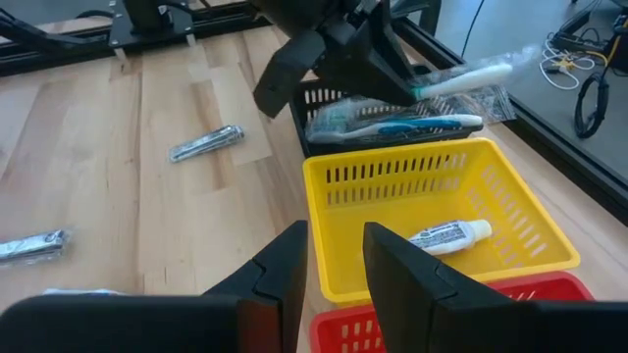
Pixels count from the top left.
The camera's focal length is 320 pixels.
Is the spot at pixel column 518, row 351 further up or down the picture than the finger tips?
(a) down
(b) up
(a)
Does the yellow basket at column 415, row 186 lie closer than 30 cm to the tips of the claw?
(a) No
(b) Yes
(b)
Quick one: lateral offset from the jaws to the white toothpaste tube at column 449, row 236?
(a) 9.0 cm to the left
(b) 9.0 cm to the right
(b)
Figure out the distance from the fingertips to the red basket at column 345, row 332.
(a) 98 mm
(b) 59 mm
(a)
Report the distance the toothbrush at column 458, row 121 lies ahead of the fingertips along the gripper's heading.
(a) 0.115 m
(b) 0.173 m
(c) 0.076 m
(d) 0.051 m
(b)
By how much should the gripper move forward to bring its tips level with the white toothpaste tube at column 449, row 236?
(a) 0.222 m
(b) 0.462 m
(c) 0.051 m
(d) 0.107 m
(d)
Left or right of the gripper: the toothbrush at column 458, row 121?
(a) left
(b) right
(b)
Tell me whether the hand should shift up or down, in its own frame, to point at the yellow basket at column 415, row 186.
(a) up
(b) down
(b)
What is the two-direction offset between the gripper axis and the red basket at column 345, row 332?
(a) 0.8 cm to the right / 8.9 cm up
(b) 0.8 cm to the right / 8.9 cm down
(b)
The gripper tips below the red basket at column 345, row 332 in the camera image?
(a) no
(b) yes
(a)
